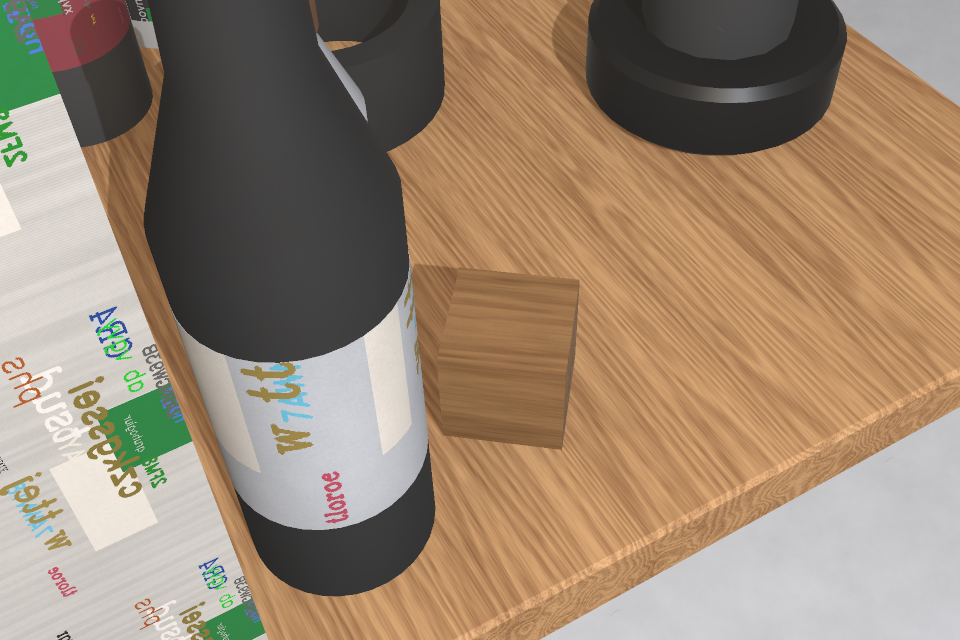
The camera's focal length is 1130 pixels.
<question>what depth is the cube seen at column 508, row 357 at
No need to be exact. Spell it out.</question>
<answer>thirty-five centimetres</answer>
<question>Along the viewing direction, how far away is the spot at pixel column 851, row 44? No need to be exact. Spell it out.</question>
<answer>fifty-two centimetres</answer>
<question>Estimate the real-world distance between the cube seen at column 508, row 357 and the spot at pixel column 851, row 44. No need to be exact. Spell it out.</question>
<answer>twenty-seven centimetres</answer>
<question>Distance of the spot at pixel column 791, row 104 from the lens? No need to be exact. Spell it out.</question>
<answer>forty-six centimetres</answer>
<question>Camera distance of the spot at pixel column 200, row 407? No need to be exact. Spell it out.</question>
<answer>forty centimetres</answer>
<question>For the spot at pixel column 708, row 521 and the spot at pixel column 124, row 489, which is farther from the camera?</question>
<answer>the spot at pixel column 708, row 521</answer>
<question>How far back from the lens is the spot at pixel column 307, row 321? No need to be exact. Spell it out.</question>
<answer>twenty-five centimetres</answer>
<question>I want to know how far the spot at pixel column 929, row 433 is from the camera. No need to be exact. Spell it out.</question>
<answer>one hundred fourteen centimetres</answer>
